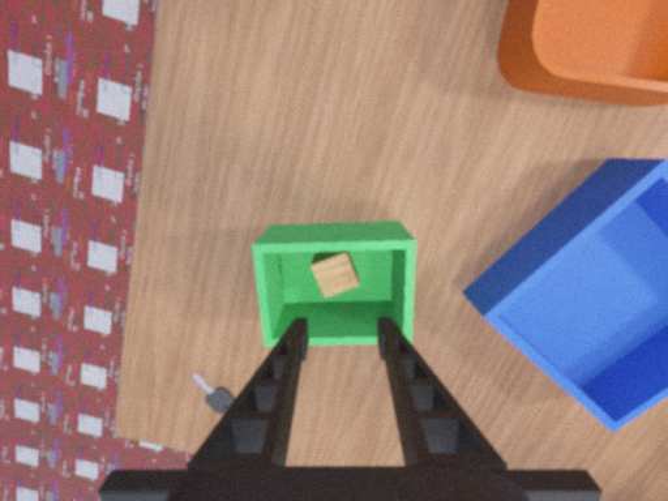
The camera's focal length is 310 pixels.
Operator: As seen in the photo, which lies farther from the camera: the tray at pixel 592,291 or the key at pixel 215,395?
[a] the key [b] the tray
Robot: [a] the key
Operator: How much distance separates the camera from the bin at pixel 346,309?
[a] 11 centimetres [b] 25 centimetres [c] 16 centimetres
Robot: [b] 25 centimetres
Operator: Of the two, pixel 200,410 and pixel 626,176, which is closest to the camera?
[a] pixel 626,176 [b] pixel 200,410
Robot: [a] pixel 626,176
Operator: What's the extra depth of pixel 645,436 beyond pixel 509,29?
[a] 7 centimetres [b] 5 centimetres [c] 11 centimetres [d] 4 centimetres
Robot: [c] 11 centimetres
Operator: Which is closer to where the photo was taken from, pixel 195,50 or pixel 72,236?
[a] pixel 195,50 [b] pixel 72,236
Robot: [a] pixel 195,50
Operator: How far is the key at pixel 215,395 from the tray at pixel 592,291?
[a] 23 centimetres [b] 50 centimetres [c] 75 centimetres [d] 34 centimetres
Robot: [d] 34 centimetres
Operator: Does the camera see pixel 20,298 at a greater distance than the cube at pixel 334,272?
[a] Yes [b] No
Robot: [a] Yes
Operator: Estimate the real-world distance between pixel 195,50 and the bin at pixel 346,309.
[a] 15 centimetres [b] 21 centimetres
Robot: [b] 21 centimetres
